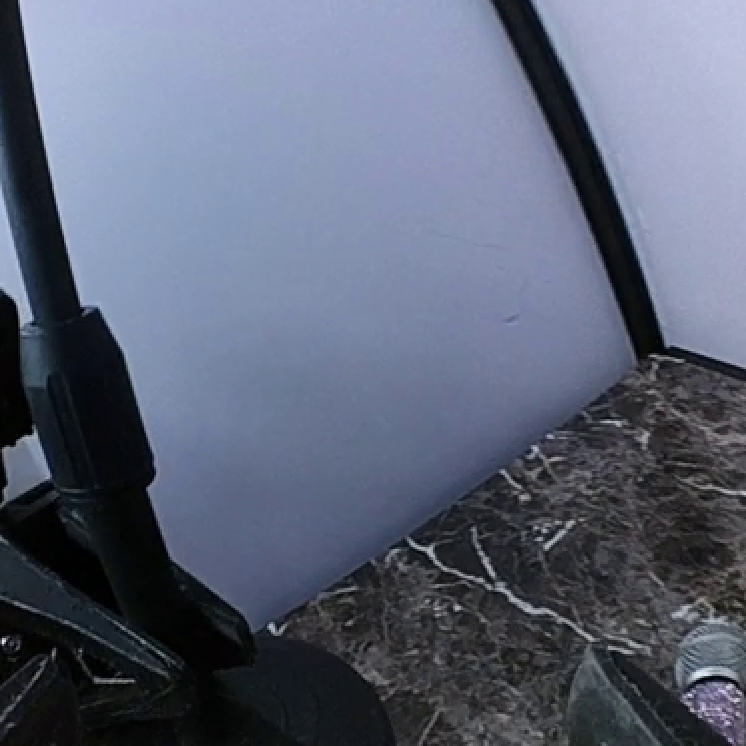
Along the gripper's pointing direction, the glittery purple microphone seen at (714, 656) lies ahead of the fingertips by 158 mm.
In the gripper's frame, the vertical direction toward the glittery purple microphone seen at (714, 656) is down.
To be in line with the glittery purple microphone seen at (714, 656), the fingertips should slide 226 mm to the right.
